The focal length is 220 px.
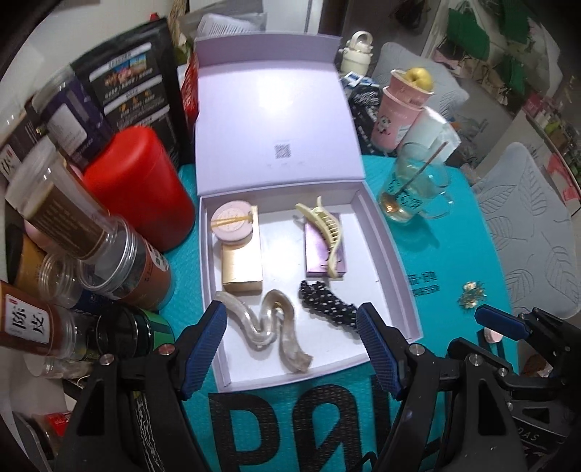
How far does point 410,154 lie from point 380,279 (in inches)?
7.49

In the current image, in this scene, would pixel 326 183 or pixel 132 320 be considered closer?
pixel 132 320

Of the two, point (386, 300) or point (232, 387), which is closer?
point (232, 387)

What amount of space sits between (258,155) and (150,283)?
0.647 ft

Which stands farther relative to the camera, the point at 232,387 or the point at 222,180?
the point at 222,180

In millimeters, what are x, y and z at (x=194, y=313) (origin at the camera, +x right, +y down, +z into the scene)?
(-115, 83, 246)

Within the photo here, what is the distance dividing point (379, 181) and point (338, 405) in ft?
1.16

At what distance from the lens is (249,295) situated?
0.852ft

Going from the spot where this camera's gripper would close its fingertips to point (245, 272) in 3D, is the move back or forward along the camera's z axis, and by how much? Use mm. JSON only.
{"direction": "forward", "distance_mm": 103}

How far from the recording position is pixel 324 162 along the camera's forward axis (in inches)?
10.83

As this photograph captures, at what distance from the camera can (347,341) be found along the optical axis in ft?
0.81

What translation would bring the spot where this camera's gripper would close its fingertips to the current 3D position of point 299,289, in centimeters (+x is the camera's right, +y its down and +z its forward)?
(1.3, 1.9, 13.8)

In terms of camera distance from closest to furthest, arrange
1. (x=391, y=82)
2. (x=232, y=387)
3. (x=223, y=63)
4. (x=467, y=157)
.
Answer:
(x=232, y=387) < (x=223, y=63) < (x=391, y=82) < (x=467, y=157)

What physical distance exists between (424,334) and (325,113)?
0.34 metres

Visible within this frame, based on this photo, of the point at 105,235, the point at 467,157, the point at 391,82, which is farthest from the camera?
the point at 467,157

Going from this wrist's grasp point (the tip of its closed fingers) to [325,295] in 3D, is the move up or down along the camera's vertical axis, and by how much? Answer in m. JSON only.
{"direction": "down", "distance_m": 0.021}

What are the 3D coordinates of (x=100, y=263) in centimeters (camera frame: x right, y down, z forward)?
(-17.0, 1.6, 14.7)

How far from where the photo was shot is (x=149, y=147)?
0.568ft

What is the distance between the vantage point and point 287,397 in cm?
21.4

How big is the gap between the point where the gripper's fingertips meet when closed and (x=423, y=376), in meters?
0.09

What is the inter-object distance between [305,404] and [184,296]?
19.8 cm

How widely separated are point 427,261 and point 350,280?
0.14 meters

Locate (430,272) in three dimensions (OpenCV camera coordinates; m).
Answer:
(0.222, 0.042, 0.298)

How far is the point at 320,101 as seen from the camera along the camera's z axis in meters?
0.27

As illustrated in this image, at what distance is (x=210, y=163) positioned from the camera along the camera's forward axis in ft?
0.82

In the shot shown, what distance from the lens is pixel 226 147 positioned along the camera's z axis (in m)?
0.25

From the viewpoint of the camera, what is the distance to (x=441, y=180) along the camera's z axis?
26.2cm
